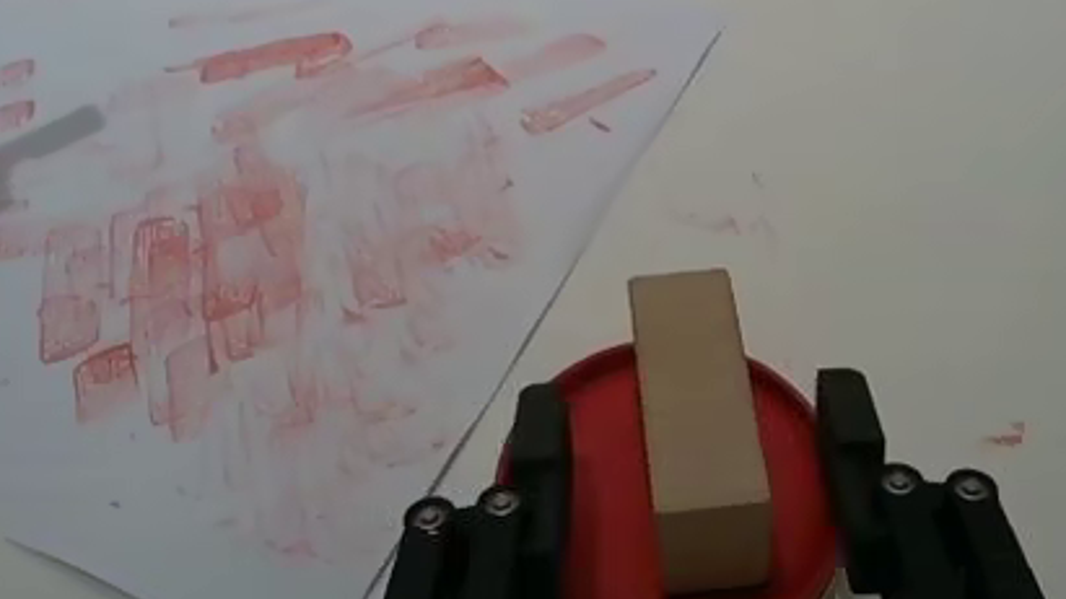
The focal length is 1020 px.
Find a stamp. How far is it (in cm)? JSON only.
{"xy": [701, 426], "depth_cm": 15.4}
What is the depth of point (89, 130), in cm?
26.7
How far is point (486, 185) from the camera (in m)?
0.25
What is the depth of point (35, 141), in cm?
26.4
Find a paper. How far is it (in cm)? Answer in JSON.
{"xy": [226, 208], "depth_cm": 24.7}
